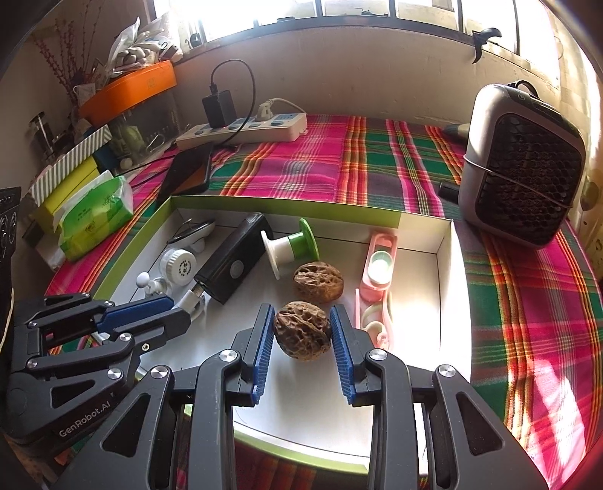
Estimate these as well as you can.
Prompt: Between the spot at pixel x=391, y=186 and the spot at pixel x=121, y=240, what's the distance in cm? Digits only.
Response: 31.7

Prompt: Which is at less depth: the spot at pixel x=121, y=240 or the spot at pixel x=423, y=302?
Response: spot at pixel x=423, y=302

Prompt: What's the range from the camera to the spot at pixel x=322, y=77 in cm? Digits only.
Response: 36.2

Prompt: Please tell me whether the spot at pixel x=314, y=70 or the spot at pixel x=432, y=174 is farther from the camera.
Response: spot at pixel x=314, y=70

